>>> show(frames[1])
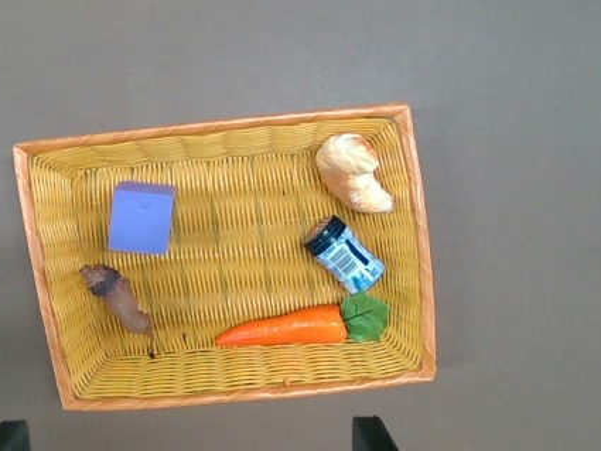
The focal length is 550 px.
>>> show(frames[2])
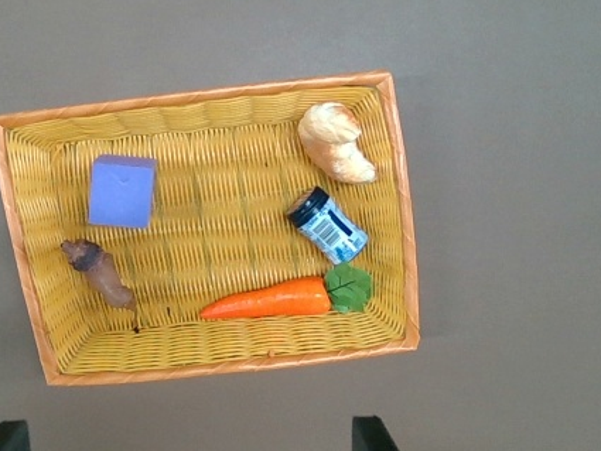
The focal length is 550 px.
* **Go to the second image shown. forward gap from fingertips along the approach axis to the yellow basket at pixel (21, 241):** 38.2 centimeters
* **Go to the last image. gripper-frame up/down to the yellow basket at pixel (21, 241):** up 0.2 centimeters
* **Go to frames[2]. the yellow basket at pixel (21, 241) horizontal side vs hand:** left
